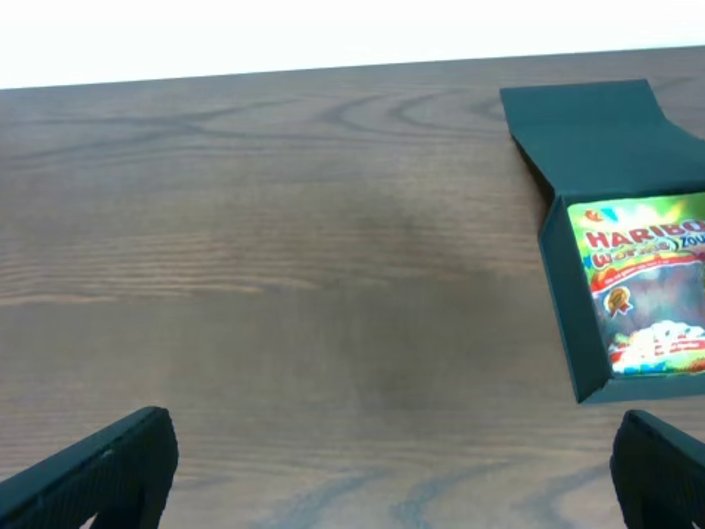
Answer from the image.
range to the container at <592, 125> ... 22.6 inches
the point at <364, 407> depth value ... 17.4 inches
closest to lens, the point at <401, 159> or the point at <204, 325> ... the point at <204, 325>
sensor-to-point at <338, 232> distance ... 21.3 inches
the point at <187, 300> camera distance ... 20.5 inches
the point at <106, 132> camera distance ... 26.1 inches
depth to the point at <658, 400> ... 16.2 inches
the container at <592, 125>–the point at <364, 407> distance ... 17.4 inches
